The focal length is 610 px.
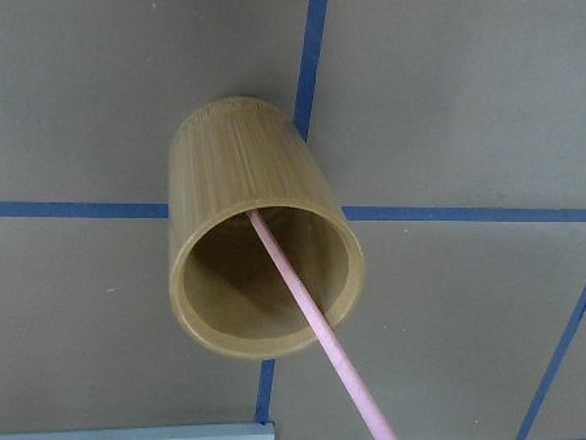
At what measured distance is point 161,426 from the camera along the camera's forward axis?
1.506ft

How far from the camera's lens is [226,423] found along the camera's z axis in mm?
469

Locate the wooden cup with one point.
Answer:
(246, 236)

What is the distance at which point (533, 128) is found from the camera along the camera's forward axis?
39.2 centimetres

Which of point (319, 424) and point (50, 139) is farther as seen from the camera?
point (319, 424)

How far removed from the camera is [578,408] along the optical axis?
53.6 cm

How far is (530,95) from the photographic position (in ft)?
1.248

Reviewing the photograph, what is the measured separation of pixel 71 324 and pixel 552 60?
34.5 centimetres

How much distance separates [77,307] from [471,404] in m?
0.328

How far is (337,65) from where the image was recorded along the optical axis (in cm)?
34.8

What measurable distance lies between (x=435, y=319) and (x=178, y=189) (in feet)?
0.814

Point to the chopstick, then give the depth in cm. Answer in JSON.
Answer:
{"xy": [343, 368], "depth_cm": 24.5}

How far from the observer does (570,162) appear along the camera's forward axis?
410mm

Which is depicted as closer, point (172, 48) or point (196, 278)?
point (196, 278)

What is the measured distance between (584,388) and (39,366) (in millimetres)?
443

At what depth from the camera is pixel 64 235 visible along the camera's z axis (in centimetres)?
36.6

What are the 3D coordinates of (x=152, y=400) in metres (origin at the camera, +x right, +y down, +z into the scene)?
(-0.105, 0.135, 0.444)

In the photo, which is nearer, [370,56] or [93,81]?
[93,81]

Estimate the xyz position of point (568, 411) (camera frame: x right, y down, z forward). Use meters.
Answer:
(0.243, 0.169, 0.537)
